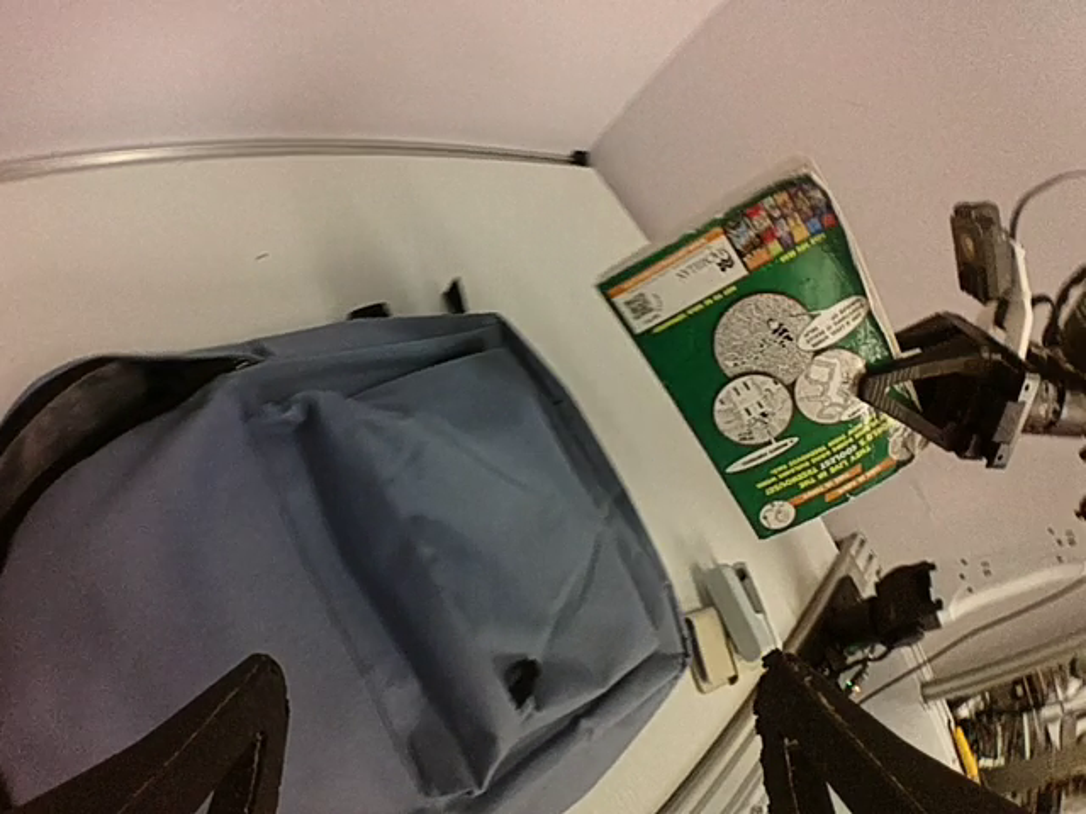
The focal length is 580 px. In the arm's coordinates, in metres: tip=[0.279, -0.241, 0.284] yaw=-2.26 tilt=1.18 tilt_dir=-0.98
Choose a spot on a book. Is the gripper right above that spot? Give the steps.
Book: at (772, 348)
Where the gripper would land: (261, 720)
Offset right in the picture ≈ 0.172 m
Offset up in the picture ≈ 0.181 m
Picture right, in the arm's axes = (cos(yaw), sin(yaw)) = (cos(-2.26), sin(-2.26)) = (-0.636, -0.772)
Picture up, in the arm's axes = (-sin(yaw), cos(yaw)) = (0.772, -0.636)
Move = offset right · picture right + offset up · picture up = 0.172 · (-0.636, -0.772) + 0.181 · (0.772, -0.636) = (0.030, -0.248) m
Target = tip + move = (0.279, -0.241) + (0.030, -0.248) = (0.309, -0.489) m
Length of the move = √(0.030² + (-0.248)²) = 0.250 m
Lined up (within 0.02 m)? 0.250 ≥ 0.02, so no
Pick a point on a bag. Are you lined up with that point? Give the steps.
Bag: at (340, 543)
Where the gripper would land: (261, 720)
Offset right in the picture ≈ 0.011 m
Offset up in the picture ≈ 0.092 m
Picture right, in the arm's axes = (cos(yaw), sin(yaw)) = (cos(-2.26), sin(-2.26)) = (-0.636, -0.772)
Picture up, in the arm's axes = (-sin(yaw), cos(yaw)) = (0.772, -0.636)
Move = offset right · picture right + offset up · picture up = 0.011 · (-0.636, -0.772) + 0.092 · (0.772, -0.636) = (0.064, -0.067) m
Target = tip + move = (0.279, -0.241) + (0.064, -0.067) = (0.343, -0.308) m
Length of the move = √(0.064² + (-0.067)²) = 0.093 m
Lined up (within 0.02 m)? 0.093 ≥ 0.02, so no
